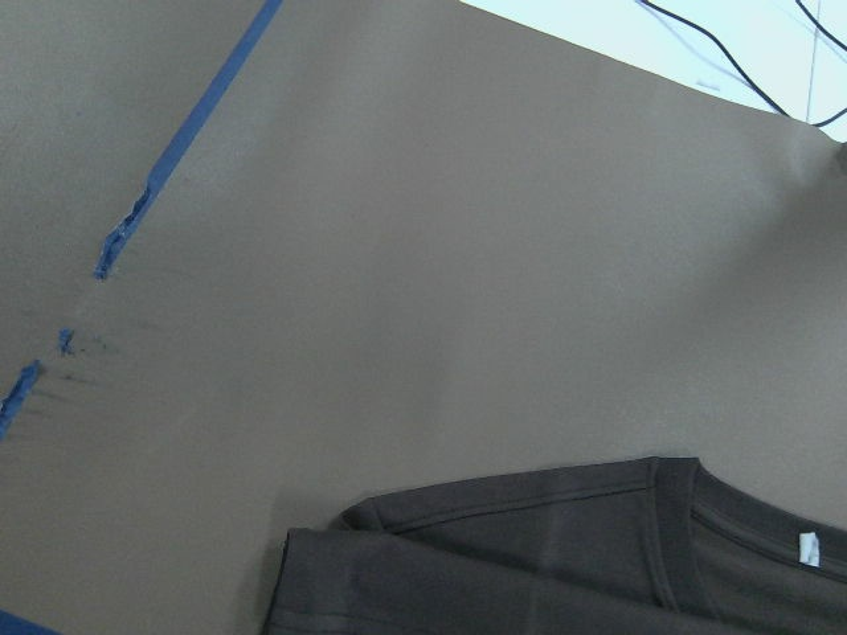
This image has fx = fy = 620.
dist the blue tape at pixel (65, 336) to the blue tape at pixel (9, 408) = 4 cm
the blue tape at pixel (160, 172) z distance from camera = 32 cm
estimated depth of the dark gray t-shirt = 28 cm
